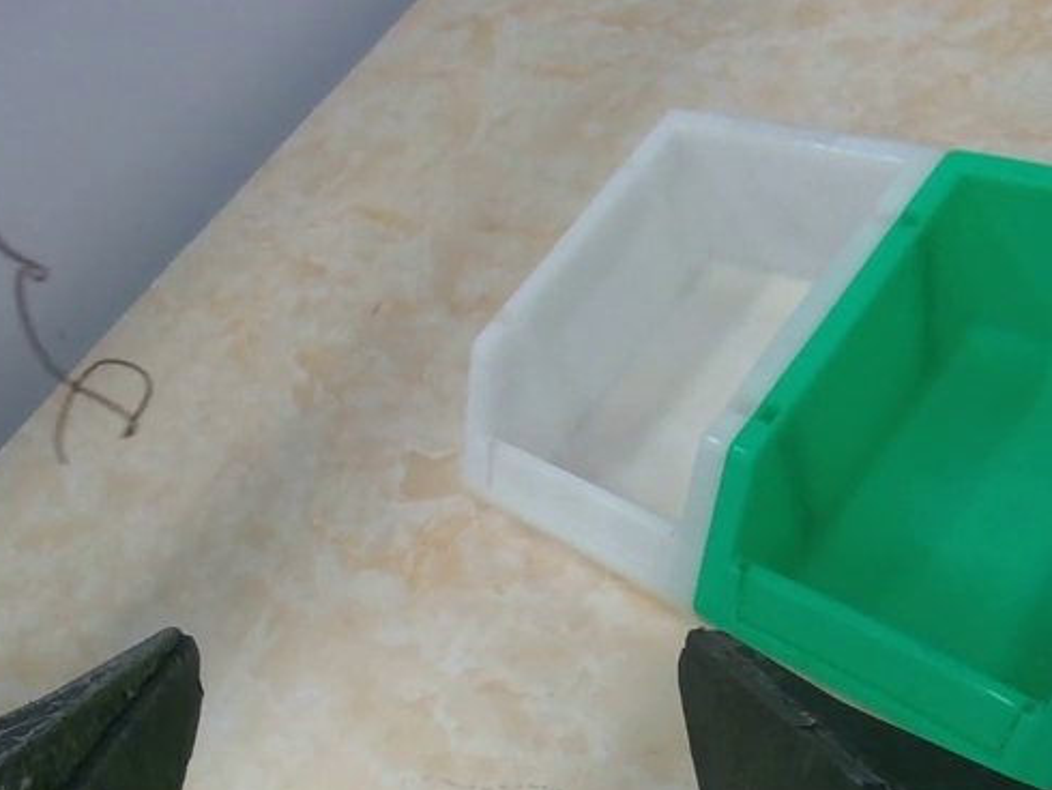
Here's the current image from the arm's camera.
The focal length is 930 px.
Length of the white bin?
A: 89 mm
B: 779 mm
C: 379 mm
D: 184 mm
D

